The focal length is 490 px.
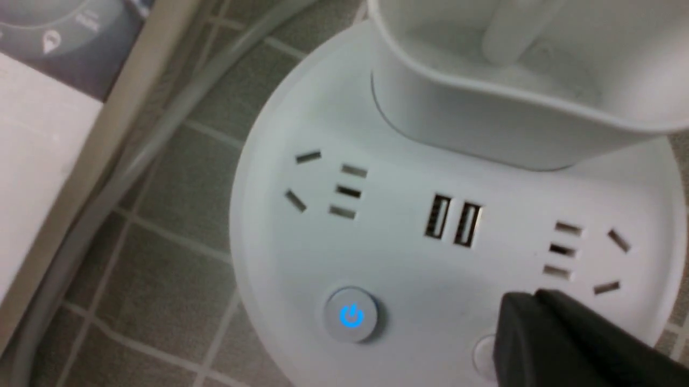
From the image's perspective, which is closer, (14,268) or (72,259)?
(14,268)

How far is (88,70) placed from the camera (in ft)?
0.477

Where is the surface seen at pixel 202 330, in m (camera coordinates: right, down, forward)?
(-0.050, 0.047, 0.173)

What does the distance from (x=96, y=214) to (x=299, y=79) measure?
81 millimetres

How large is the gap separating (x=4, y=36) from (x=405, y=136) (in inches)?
4.91

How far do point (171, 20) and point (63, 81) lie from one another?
37 millimetres

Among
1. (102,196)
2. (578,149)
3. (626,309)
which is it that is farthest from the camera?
(102,196)

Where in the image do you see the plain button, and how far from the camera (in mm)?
[484, 351], 139 mm

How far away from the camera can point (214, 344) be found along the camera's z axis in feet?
0.566

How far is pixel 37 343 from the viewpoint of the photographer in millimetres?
170

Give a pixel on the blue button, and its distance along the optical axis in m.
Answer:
(351, 316), 0.140 m

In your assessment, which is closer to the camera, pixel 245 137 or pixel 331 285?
pixel 331 285

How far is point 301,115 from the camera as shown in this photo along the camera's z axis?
14.8 cm

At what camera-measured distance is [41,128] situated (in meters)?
0.145

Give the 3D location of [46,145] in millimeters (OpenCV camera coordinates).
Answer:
(-88, -16, 144)

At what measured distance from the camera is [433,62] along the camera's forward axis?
0.145 metres

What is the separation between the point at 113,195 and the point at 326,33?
9.3 cm

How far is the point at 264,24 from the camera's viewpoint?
17.8 cm

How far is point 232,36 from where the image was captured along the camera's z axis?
0.581ft
